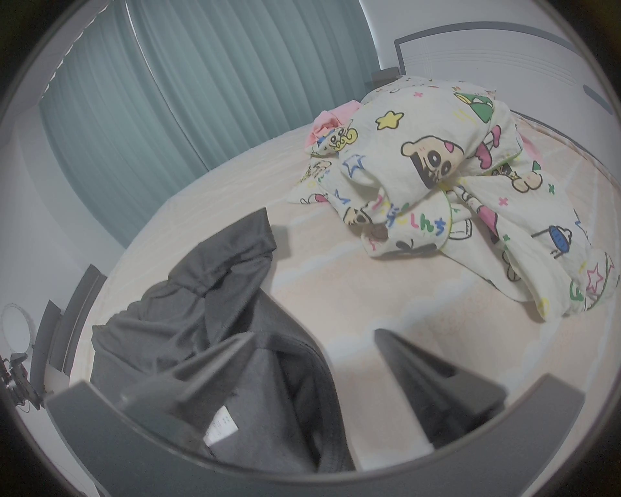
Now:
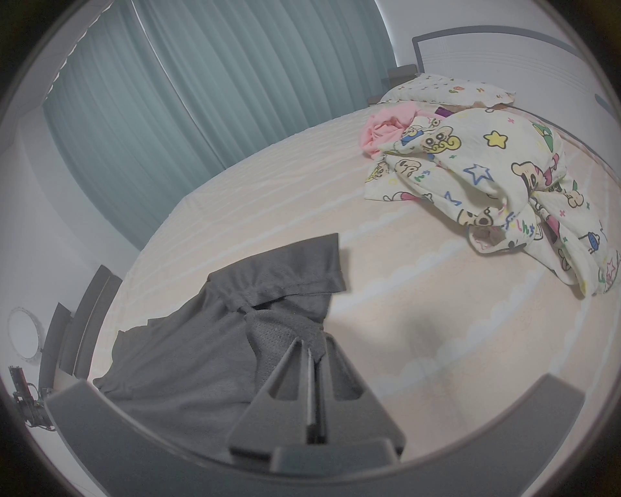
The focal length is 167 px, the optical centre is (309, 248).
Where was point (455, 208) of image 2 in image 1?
[343, 206]
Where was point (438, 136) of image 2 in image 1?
[339, 132]
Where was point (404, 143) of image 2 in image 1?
[318, 144]
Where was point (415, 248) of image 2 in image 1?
[305, 250]
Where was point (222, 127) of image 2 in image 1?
[206, 131]
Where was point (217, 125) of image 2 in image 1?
[202, 129]
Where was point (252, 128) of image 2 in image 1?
[235, 132]
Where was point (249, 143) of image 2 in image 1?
[233, 147]
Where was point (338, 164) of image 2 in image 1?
[285, 169]
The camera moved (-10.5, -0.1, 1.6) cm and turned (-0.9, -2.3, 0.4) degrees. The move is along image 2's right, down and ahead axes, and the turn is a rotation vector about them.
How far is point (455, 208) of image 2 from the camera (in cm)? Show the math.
Same point in image 1: (343, 206)
Lens distortion: too large to triangulate
Depth: about 12.8 cm
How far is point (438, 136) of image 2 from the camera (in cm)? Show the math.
Same point in image 1: (339, 132)
Lens distortion: too large to triangulate
Depth: about 13.6 cm
